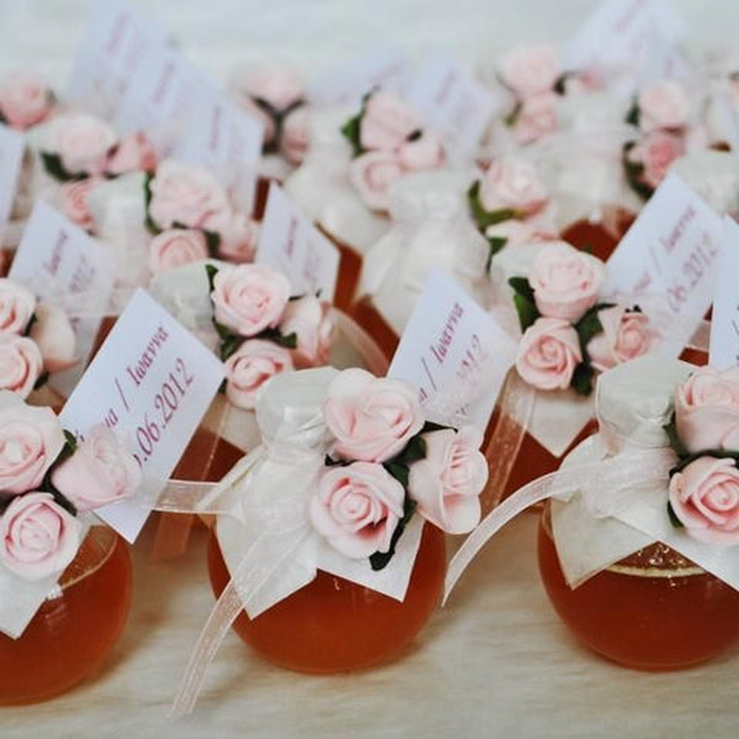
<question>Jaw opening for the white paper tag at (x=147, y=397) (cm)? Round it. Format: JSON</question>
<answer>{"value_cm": 3}</answer>
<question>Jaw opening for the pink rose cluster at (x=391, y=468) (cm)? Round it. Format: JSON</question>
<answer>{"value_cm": 4}</answer>
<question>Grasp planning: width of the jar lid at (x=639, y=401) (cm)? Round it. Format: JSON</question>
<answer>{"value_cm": 2}</answer>
